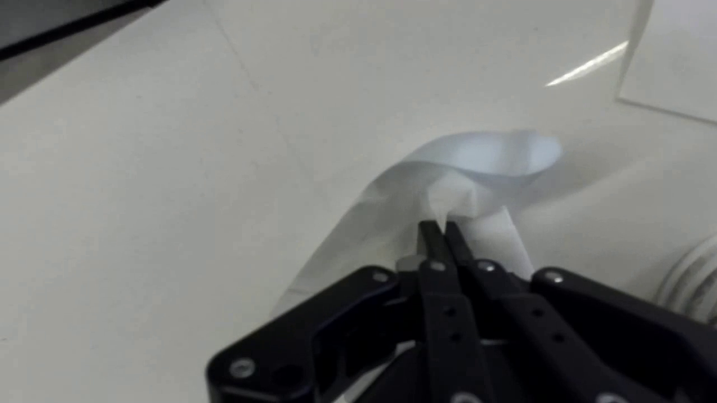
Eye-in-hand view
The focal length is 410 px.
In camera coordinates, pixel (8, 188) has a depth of 17 centimetres.
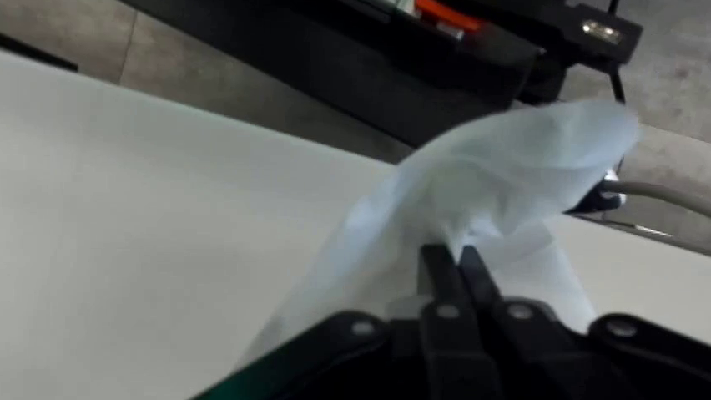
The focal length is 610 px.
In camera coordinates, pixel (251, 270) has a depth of 26 centimetres.
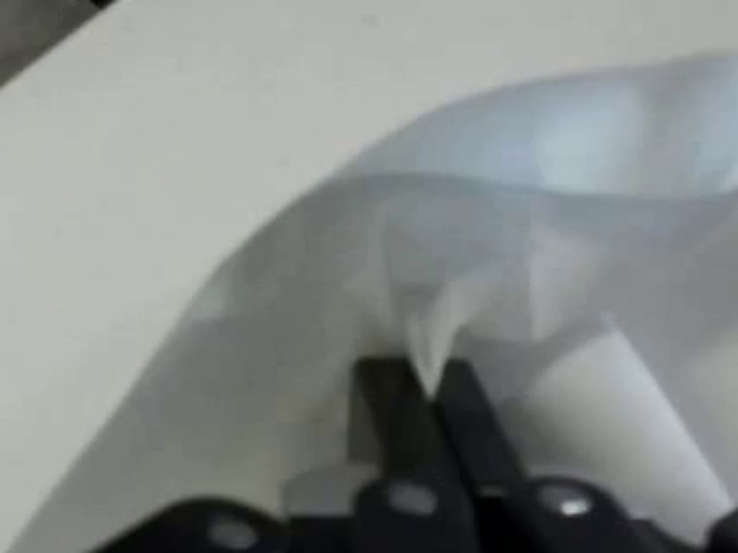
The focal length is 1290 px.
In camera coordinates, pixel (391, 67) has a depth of 19 centimetres.
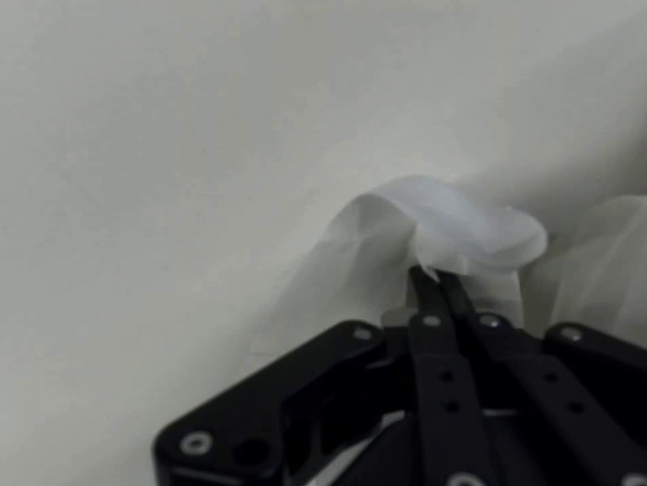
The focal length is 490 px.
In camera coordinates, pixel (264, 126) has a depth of 15 centimetres.
